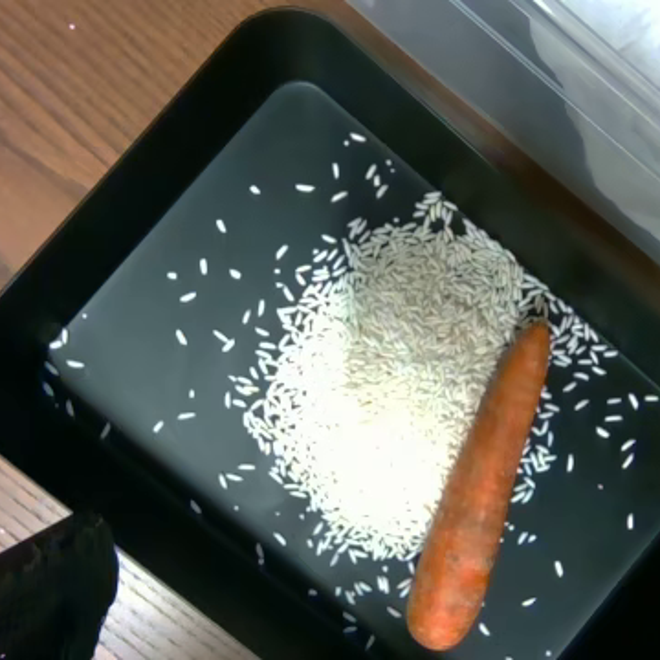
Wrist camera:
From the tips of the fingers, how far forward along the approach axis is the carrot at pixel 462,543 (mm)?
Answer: 95 mm.
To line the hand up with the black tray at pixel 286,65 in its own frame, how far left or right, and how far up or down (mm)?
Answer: Left: 41 mm and up: 64 mm.
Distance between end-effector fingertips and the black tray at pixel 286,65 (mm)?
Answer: 199 mm.
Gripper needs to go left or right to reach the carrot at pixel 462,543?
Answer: Right.
